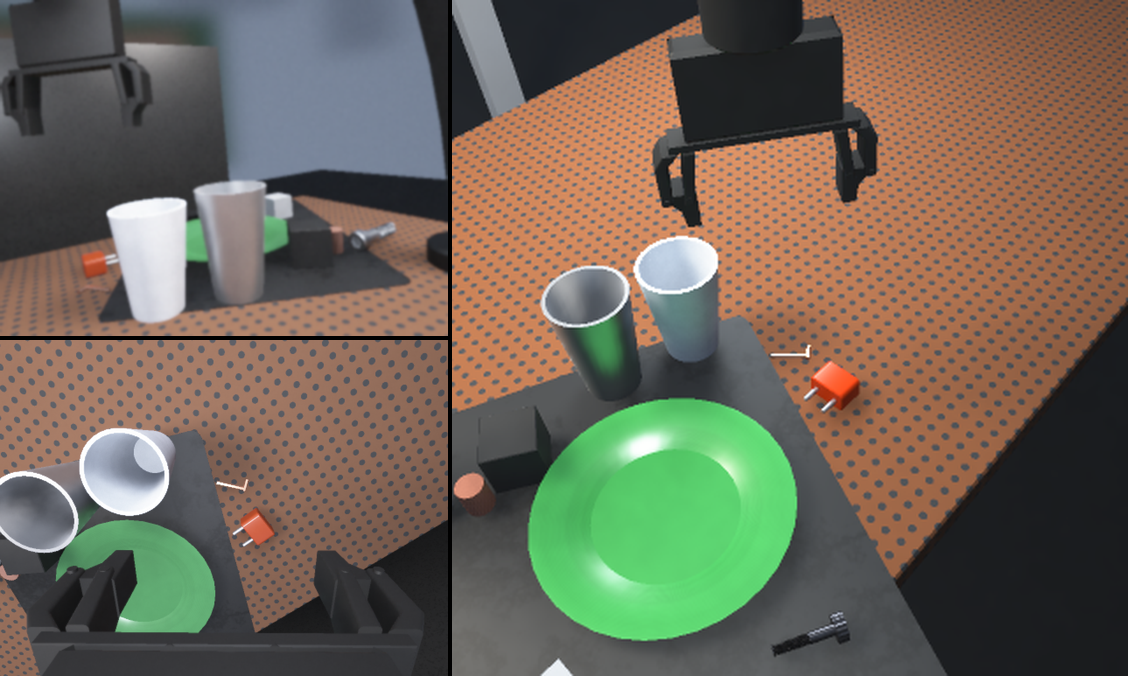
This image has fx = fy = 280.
the hex key at pixel (234,485) z-depth:
12.2 in.
lens-to-plate at pixel (160,571) distance:
13.7 in.
the spot at (276,484) camera depth:
12.3 in.
the plug at pixel (256,527) distance from viewpoint:
12.2 in.
range to the cube at pixel (25,559):
11.7 in.
farther item, the spot at (181,606) vs the spot at (405,426):
The spot at (181,606).
more remote of the spot at (213,380) and the spot at (440,503):
The spot at (440,503).
the cup at pixel (128,469) camera depth:
11.0 in.
